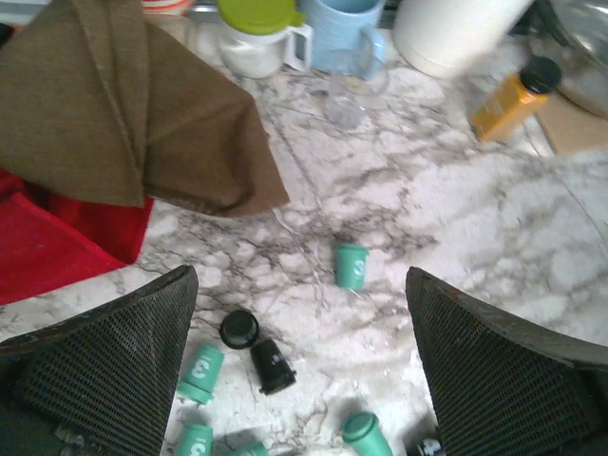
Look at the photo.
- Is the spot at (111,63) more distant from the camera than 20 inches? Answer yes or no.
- no
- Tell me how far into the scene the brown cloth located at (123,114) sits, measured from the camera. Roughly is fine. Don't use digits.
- thirteen inches
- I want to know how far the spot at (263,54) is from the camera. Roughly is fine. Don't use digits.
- seventeen inches
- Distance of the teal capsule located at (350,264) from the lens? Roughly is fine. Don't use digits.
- fourteen inches
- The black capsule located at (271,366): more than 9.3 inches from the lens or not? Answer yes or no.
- yes
